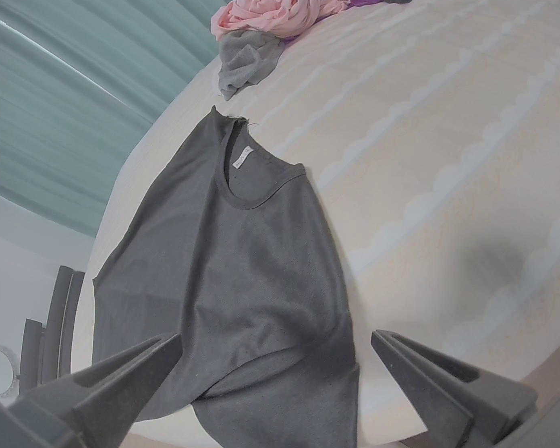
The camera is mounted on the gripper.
### Which one is less deep in the scene, pixel <150, 370> or pixel <245, 169>?
Pixel <150, 370>

### Report the depth value at pixel <266, 256>.
~6.8 inches

### What's the camera's distance to pixel <242, 353>?
~5.5 inches

### Please tell me the depth of pixel <297, 373> as seen from the camera.
~4.4 inches

### From the camera, how far is pixel <96, 210>?
~68.7 inches

### What is the distance between pixel <96, 210> and pixel <150, 370>, measured point to point?
~100.1 inches

